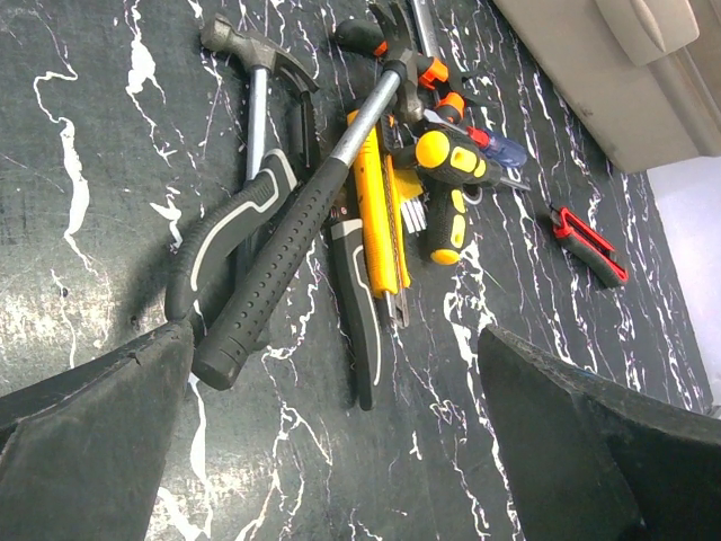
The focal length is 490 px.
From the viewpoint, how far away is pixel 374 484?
0.838 ft

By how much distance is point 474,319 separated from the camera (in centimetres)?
35.0

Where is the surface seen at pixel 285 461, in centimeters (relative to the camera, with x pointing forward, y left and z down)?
(22.3, 3.5, 8.9)

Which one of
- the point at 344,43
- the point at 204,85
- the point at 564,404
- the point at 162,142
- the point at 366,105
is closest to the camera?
the point at 564,404

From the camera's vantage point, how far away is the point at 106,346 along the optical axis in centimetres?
18.3

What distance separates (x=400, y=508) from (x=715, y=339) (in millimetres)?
672

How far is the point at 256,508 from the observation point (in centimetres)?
20.8

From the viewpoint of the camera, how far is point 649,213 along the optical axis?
0.684 meters

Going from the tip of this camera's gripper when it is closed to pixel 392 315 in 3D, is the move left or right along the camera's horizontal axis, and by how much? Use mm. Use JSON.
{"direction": "right", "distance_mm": 26}

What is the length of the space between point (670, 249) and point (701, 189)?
90 millimetres

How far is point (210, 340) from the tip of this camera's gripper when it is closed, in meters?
0.061

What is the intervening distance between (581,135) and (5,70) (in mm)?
564

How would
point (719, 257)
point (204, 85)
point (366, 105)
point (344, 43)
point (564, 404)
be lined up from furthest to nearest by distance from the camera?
point (719, 257)
point (344, 43)
point (366, 105)
point (204, 85)
point (564, 404)

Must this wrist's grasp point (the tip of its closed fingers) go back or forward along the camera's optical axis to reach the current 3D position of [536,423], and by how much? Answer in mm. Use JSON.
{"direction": "back", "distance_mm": 44}

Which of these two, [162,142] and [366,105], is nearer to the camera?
[162,142]

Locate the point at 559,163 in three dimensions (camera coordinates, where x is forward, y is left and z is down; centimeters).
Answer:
(51.4, -20.6, -11.1)

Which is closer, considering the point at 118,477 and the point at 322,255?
the point at 118,477

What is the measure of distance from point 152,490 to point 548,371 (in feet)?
0.323

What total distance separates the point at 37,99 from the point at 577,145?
532 millimetres

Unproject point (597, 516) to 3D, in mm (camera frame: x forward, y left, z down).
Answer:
(82, -39, 41)

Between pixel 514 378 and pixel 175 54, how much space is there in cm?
21.6

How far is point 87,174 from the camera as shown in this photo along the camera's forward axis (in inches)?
7.57

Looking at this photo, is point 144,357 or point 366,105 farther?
point 366,105

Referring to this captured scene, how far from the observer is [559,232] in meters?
0.451

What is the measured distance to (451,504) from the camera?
0.291 metres

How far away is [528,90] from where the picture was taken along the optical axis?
0.503m

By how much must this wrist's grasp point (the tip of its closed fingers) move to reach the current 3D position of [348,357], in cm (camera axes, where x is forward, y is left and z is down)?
(11.4, -0.2, 2.8)
